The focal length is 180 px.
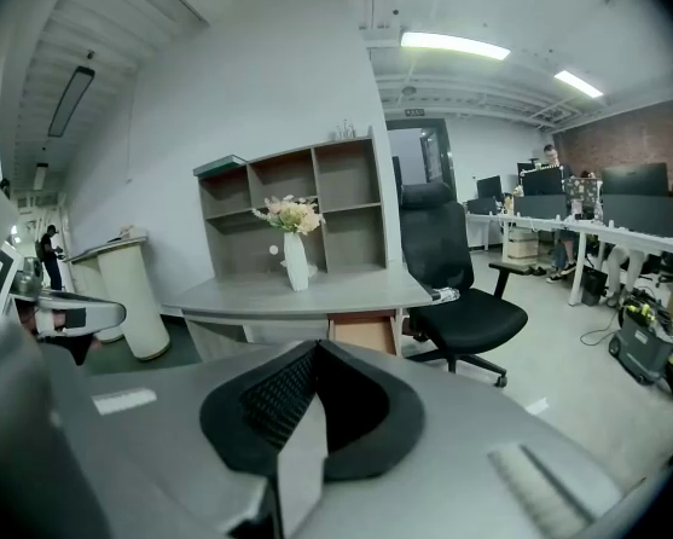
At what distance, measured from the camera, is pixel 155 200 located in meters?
0.905

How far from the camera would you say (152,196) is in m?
0.898

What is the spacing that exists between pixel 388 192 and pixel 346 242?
1.015ft

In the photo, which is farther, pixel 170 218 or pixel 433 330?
pixel 170 218

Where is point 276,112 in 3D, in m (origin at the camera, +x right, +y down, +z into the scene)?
(-0.296, -0.797, 0.711)

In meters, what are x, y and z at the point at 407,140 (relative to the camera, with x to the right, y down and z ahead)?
(1.453, -2.477, 3.002)

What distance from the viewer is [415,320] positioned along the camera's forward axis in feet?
3.083

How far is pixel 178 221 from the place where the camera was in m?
0.933

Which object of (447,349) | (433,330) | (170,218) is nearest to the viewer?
(447,349)

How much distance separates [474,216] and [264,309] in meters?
3.560

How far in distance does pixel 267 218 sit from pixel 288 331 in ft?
2.452

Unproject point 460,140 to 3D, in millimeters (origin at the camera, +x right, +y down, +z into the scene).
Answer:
(2353, -2286, 2581)

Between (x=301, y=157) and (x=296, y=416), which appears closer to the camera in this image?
(x=296, y=416)

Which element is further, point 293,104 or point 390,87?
point 390,87

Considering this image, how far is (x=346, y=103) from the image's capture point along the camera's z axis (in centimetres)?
67.9

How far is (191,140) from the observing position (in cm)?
77.3

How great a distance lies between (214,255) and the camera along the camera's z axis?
0.867m

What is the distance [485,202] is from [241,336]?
349.0 centimetres

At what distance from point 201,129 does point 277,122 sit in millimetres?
535

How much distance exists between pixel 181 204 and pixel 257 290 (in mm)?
866

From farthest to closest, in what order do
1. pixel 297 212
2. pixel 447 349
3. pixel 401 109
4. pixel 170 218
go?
pixel 401 109 → pixel 170 218 → pixel 447 349 → pixel 297 212

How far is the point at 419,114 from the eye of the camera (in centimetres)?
231.1

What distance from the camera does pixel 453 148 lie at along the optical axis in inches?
104.40
